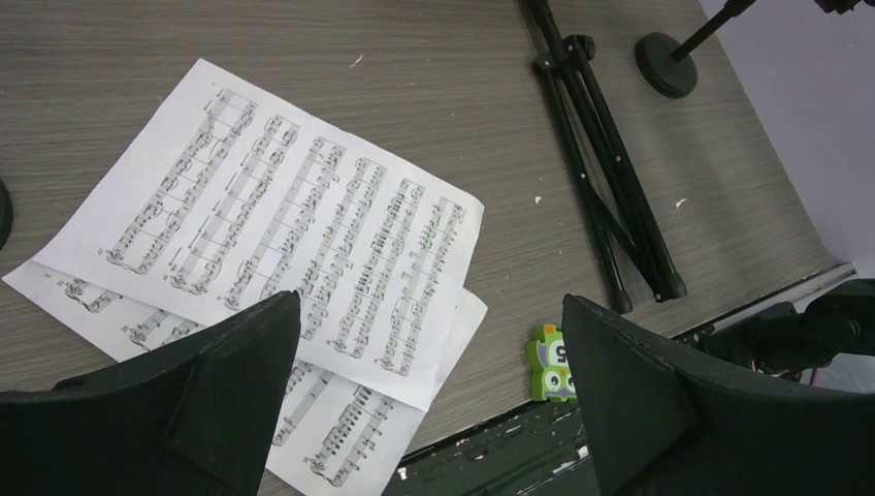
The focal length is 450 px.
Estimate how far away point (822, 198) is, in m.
0.692
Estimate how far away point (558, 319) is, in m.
0.450
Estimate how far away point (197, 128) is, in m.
0.367
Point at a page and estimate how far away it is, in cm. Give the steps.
Location: (250, 204)
Opposite edges: (119, 161), (460, 291)
Size in pixels = sqrt((460 - 119)^2 + (291 - 161)^2) = 365 px
True size ≈ 29.4 cm
Distance = focal length * true size / size in pixels = 450 * 29.4 / 365 = 36.2 cm
